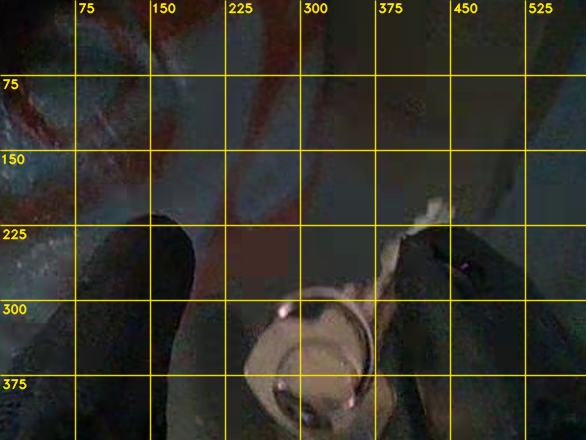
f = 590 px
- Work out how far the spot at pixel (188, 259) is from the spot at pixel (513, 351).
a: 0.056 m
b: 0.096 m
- a: 0.056 m
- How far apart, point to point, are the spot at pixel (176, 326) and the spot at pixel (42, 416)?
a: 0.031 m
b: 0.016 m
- a: 0.031 m
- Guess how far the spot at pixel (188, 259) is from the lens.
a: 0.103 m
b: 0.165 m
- a: 0.103 m
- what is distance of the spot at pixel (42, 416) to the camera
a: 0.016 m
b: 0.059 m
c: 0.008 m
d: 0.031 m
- b: 0.059 m
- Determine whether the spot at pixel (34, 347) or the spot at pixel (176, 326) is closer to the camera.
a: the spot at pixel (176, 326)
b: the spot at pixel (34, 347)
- b: the spot at pixel (34, 347)
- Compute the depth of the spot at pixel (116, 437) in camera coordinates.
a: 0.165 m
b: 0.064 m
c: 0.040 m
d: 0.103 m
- b: 0.064 m
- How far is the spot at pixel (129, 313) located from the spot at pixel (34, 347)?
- 0.012 m
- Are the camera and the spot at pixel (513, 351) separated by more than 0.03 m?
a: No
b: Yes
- b: Yes
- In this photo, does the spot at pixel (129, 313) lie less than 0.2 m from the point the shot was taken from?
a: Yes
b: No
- a: Yes
